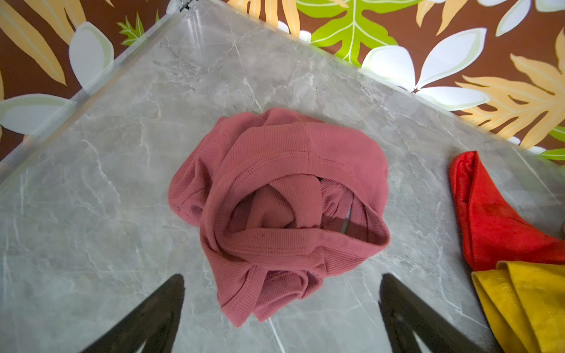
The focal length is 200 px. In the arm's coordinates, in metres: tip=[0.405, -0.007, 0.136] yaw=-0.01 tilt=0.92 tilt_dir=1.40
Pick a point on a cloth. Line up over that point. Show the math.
Cloth: pixel (271, 181)
Where the gripper would land: (261, 283)
Error right in the image ≈ 0.005 m
Error up in the image ≈ 0.075 m
Image right, in the arm's axes = (cos(yaw), sin(yaw)) = (cos(-0.01), sin(-0.01)) = (1.000, -0.010)
Image up, in the arm's axes = (-sin(yaw), cos(yaw)) = (0.010, 1.000)
Move = error right × image right + error up × image up = 0.005 × (1.000, -0.010) + 0.075 × (0.010, 1.000) = (0.006, 0.075) m
Goal = tip + move = (0.405, -0.007) + (0.006, 0.075) = (0.411, 0.068) m
Distance to move = √(0.006² + 0.075²) = 0.075 m
Lined up before moving (within 0.02 m)? 0.075 ≥ 0.02, so no
